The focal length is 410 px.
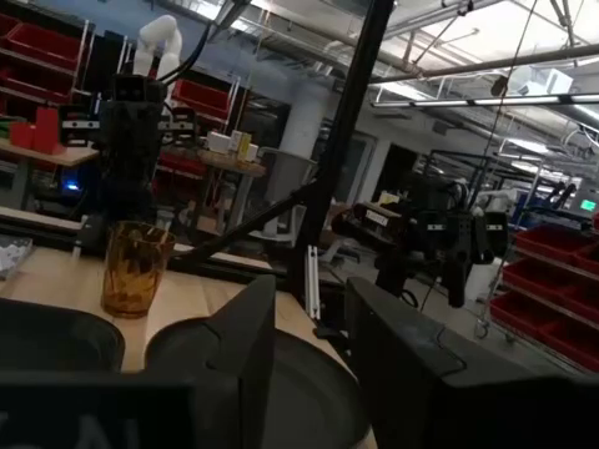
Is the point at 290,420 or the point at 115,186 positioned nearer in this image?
the point at 290,420

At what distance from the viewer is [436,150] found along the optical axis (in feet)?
18.604

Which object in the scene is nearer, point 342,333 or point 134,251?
point 134,251

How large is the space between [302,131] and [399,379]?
5.727 m

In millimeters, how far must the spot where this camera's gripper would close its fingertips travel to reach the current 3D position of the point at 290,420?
361

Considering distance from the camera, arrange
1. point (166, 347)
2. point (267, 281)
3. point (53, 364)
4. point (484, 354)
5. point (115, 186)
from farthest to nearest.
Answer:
point (115, 186) > point (166, 347) > point (53, 364) > point (267, 281) > point (484, 354)

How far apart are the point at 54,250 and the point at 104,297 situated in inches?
8.77

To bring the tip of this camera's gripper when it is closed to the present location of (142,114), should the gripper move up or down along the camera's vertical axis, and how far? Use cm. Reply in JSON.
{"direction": "up", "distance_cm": 16.7}

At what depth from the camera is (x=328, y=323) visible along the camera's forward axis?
2.731ft

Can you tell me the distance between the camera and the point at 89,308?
545mm

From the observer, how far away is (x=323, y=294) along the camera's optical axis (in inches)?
34.09

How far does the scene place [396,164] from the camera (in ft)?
18.275

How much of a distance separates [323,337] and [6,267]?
1.659 ft

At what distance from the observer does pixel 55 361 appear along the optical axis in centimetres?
38.4

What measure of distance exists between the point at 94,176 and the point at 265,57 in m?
5.261

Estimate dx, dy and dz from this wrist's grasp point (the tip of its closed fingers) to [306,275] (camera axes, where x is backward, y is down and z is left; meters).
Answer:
(-0.726, 0.084, -0.008)

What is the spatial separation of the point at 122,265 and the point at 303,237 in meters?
0.406

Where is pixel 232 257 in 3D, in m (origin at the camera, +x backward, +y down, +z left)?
(-0.912, 0.075, 0.153)

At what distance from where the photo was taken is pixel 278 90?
551.6 centimetres

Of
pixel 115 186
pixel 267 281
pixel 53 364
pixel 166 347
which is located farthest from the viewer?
pixel 115 186

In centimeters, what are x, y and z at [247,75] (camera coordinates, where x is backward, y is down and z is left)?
(-540.7, -200.4, 70.3)

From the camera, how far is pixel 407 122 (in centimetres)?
558.7

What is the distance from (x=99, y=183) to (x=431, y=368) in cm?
69.9

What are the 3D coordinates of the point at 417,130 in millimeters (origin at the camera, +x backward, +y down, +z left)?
(-5609, -1288, -1603)

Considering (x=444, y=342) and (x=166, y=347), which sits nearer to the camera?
(x=444, y=342)

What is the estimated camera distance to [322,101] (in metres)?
5.654

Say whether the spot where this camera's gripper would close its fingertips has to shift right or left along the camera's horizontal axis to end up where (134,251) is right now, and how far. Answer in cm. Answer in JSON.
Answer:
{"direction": "left", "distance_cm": 22.2}
